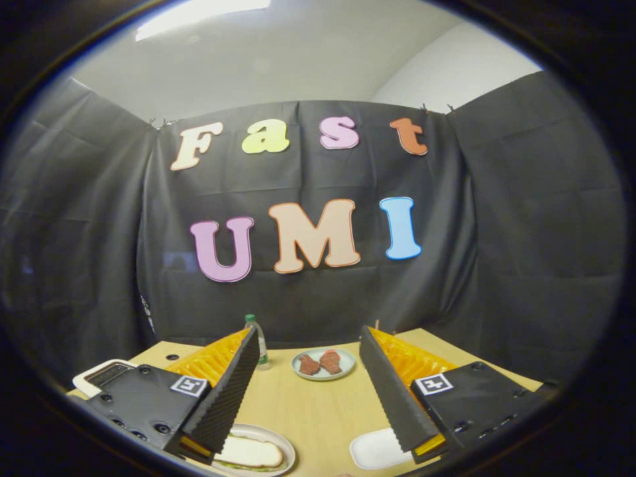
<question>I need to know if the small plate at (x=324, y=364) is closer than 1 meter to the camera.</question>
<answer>yep</answer>
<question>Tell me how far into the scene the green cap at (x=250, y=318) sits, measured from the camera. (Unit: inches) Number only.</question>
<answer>23.8</answer>
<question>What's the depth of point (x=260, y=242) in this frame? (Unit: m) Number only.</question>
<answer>0.919</answer>
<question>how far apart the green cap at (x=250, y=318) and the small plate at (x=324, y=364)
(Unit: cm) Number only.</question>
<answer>30.0</answer>
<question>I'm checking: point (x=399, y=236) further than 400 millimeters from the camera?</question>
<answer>yep</answer>
